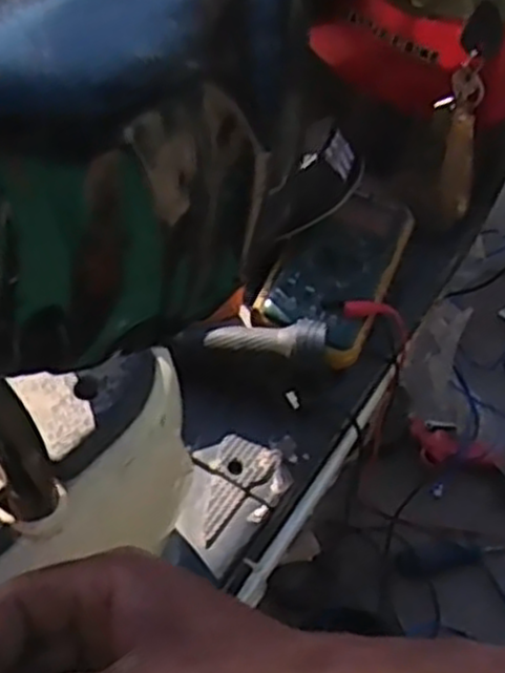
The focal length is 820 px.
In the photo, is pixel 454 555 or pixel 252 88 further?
pixel 454 555

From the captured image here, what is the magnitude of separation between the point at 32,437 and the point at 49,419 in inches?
2.21

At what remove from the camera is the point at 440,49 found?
2.266 feet

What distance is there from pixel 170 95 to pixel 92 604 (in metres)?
0.18

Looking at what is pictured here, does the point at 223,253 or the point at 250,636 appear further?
the point at 250,636

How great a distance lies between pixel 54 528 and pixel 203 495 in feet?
0.74

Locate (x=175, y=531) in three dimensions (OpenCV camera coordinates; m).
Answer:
(-0.052, 0.132, 0.554)

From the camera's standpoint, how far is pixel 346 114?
81.2 cm

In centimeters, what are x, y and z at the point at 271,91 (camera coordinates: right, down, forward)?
(0.6, -7.8, 26.4)

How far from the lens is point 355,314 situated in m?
0.65

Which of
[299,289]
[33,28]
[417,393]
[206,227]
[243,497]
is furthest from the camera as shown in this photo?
[417,393]

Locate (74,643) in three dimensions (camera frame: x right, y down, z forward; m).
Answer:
(-0.065, 0.113, 0.301)

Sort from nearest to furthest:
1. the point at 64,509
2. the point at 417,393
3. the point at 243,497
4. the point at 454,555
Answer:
the point at 64,509
the point at 243,497
the point at 454,555
the point at 417,393

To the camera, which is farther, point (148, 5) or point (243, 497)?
point (243, 497)

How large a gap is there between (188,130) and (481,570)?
799 mm

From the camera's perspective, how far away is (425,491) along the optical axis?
0.99m

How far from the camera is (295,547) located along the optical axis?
65.5 cm

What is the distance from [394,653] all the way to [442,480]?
0.70 m

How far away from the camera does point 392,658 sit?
0.31 m

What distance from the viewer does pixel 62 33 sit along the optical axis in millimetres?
195

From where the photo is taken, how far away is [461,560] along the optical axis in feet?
2.98

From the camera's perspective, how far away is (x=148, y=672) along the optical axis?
0.27m

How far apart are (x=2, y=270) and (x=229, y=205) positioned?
0.267ft
